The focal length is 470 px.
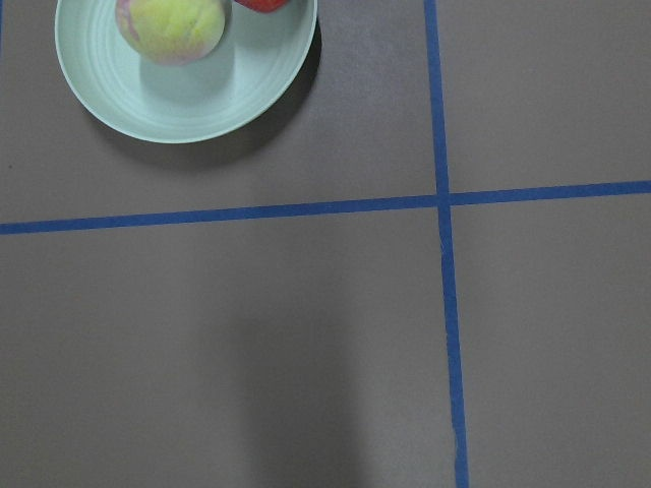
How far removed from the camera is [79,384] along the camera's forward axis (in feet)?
1.32

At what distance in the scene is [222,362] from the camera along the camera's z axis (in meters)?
0.39

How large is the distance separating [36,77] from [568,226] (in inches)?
19.07

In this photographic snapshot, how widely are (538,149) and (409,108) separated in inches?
4.36

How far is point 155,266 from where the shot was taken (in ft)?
1.33

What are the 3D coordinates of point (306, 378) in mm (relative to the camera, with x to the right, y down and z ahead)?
(-16, 112, 385)

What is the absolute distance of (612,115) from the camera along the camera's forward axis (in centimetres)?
38.0

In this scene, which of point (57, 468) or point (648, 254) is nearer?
point (648, 254)

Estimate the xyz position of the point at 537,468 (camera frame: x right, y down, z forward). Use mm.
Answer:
(164, 176, 363)

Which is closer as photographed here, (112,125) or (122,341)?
(112,125)

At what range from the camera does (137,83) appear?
0.41 meters

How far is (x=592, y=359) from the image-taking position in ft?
1.20

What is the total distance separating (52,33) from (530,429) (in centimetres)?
53.9

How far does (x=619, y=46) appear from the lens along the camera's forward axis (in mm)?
385

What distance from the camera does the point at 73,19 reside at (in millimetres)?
409

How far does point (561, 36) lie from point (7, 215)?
0.51m

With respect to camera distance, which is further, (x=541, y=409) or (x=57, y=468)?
(x=57, y=468)

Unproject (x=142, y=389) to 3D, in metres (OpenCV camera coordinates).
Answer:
(-0.154, 0.125, 0.396)

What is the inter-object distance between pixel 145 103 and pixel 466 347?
0.34m

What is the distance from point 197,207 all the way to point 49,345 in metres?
0.18

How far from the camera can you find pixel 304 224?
396 millimetres
